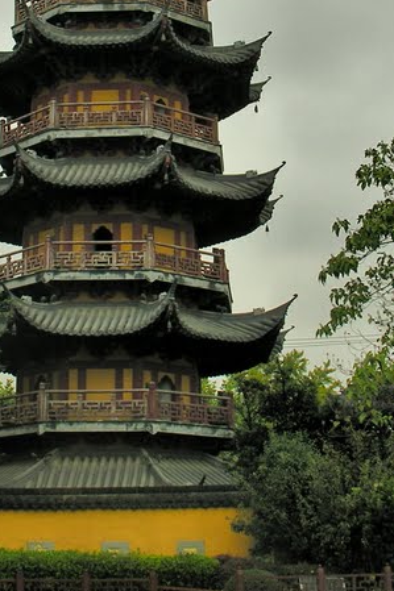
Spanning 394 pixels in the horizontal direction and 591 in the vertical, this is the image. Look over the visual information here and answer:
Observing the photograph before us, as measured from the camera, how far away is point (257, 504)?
84.0 feet

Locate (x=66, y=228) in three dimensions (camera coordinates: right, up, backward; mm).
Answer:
(-3839, 1971, -30944)

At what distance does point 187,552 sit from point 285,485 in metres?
2.67

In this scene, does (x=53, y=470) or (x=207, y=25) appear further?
(x=207, y=25)

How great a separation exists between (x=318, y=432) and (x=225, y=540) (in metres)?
3.70

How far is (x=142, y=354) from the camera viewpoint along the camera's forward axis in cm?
3007

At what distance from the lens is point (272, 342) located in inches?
1257

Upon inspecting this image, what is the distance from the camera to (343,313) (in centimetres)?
2346

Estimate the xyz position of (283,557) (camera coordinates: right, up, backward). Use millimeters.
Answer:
(1981, -6012, -25704)

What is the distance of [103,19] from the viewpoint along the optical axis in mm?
32247

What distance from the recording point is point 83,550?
24273 millimetres

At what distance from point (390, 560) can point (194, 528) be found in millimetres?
4678

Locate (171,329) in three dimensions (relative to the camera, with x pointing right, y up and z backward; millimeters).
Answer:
(-683, -893, -28675)

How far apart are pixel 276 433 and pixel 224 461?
14.0 feet

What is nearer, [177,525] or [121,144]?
[177,525]

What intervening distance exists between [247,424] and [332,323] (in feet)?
21.6

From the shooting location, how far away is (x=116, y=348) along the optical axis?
97.7 ft

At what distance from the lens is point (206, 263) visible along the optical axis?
31844 mm

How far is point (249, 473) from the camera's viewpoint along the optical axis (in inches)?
1102

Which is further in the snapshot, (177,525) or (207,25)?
(207,25)

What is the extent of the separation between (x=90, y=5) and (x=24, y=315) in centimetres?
1030
